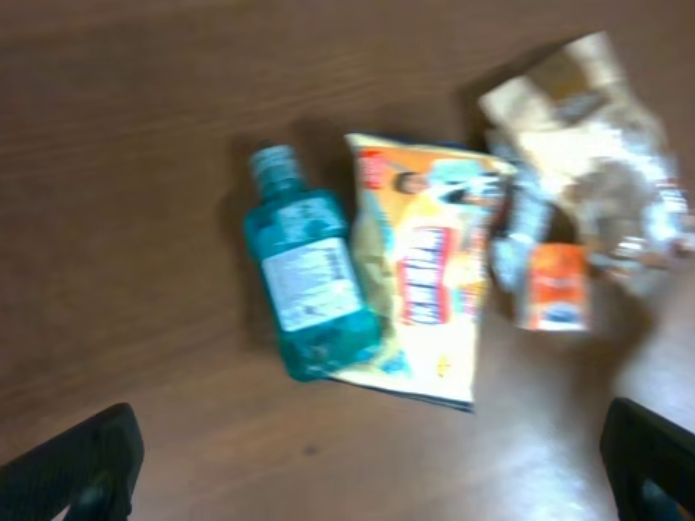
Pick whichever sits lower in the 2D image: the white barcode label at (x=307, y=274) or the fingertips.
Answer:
The fingertips.
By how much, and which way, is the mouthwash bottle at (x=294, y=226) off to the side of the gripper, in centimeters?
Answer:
Left 5.9 centimeters.
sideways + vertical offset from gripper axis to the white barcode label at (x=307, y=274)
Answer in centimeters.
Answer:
Left 4.9 centimeters, then down 8.8 centimeters.
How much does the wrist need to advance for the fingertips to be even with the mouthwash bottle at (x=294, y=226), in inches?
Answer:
9.9 inches.
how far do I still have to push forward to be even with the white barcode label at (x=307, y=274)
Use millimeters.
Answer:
235 millimeters.
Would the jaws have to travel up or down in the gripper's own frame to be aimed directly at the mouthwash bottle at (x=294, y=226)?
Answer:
Down.
